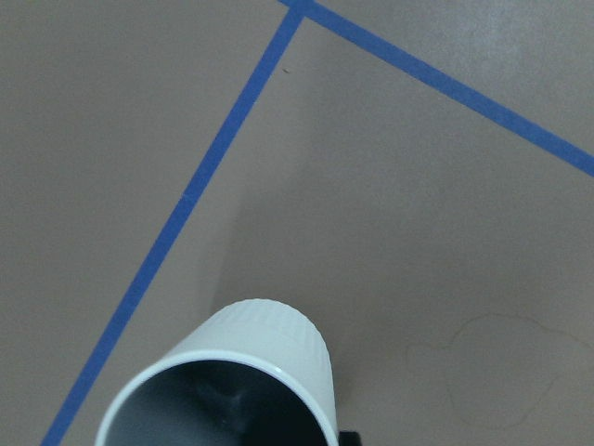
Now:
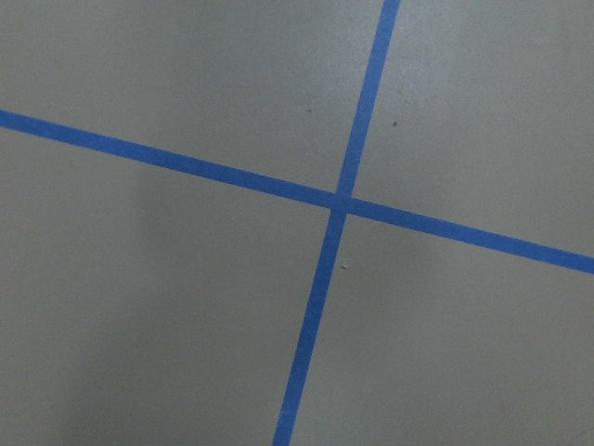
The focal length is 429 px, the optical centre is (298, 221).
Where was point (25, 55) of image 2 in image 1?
out of view
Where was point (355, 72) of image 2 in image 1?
out of view
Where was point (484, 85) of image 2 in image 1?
out of view
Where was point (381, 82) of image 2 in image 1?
out of view
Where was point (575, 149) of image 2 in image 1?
out of view
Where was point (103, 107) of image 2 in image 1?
out of view
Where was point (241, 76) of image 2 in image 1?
out of view
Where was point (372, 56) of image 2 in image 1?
out of view
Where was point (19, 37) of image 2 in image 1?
out of view
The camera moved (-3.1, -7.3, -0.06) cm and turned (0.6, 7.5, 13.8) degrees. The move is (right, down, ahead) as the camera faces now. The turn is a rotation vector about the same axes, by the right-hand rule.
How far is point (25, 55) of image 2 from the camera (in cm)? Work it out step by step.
Same point in image 1: out of view, so can't triangulate
Depth by eye ~ 26.1 cm
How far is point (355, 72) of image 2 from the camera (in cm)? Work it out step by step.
Same point in image 1: out of view, so can't triangulate
Depth by eye ~ 26.9 cm
